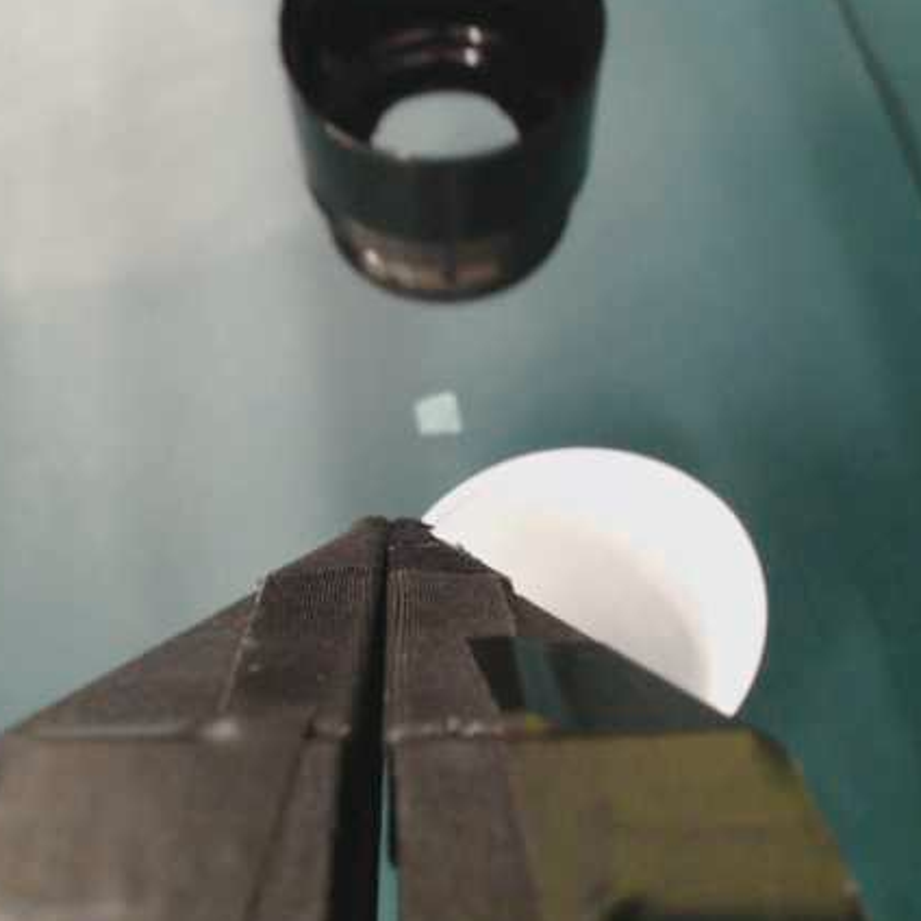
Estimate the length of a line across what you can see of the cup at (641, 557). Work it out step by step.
Physical size ~ 7.2 cm
Opposite edges: (487, 469), (765, 627)
Apparent size = sqrt((765 - 487)**2 + (627 - 469)**2) = 320 px
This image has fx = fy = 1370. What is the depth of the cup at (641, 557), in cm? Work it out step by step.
Distance from the camera = focal length * physical size / apparent size = 1370 * 7.2 / 320 = 30.8 cm
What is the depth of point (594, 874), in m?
0.060
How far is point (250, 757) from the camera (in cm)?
6.5
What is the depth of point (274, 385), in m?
0.407
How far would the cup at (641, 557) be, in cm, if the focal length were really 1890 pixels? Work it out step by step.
Distance from the camera = focal length * physical size / apparent size = 1890 * 7.2 / 320 = 42.5 cm
